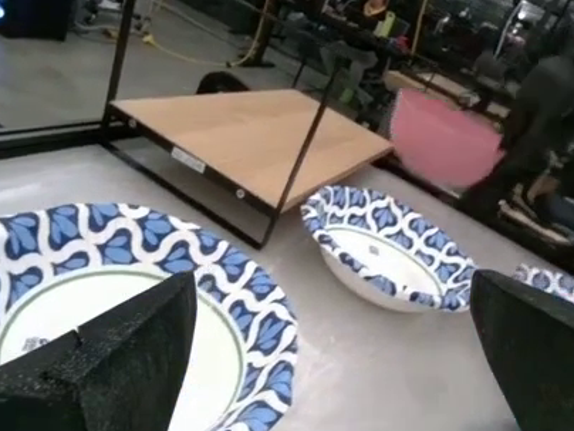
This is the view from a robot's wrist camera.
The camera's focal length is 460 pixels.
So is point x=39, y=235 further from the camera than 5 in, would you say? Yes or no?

Yes

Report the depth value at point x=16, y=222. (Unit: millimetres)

Somewhere near 252 mm.

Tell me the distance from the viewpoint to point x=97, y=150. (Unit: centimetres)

Depth: 45 cm.

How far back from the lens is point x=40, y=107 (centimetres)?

Close to 219 cm.

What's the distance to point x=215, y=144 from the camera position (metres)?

Estimated at 0.45 m.

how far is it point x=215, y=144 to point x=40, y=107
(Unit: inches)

Approximately 83 in.

